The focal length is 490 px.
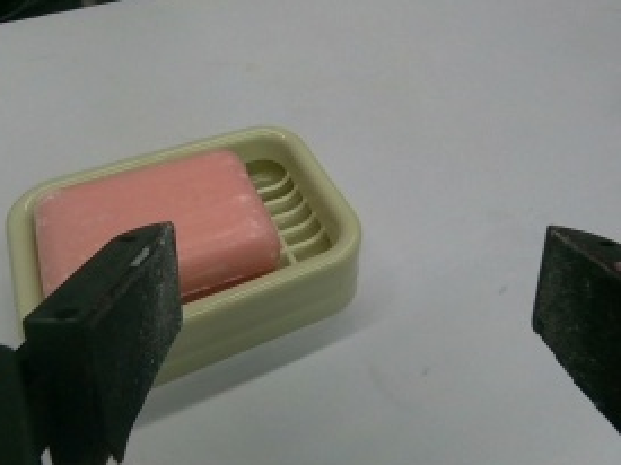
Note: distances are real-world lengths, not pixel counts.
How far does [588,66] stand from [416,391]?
0.274 metres

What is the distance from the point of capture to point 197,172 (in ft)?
0.595

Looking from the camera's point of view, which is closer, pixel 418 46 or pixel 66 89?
pixel 66 89

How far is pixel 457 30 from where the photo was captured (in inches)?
13.91

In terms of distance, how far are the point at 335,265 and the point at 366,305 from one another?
0.113 ft

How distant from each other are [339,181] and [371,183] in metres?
0.016

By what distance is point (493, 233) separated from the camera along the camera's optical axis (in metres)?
0.231

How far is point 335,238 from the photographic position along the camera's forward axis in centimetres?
19.0

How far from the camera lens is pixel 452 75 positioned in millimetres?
314

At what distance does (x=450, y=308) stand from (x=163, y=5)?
0.978ft

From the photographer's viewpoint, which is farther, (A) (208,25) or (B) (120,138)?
(A) (208,25)

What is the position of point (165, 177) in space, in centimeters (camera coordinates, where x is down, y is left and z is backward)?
(-2.0, 5.3, -17.9)

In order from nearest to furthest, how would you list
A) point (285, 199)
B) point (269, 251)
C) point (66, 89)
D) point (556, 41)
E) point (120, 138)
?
point (269, 251), point (285, 199), point (120, 138), point (66, 89), point (556, 41)

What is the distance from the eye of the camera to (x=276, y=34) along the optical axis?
1.099 feet

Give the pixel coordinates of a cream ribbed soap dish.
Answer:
(317, 251)

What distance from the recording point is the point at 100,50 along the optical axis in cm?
31.2

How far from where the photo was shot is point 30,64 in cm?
29.9

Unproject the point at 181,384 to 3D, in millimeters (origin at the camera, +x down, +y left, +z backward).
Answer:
(55, 46, -177)
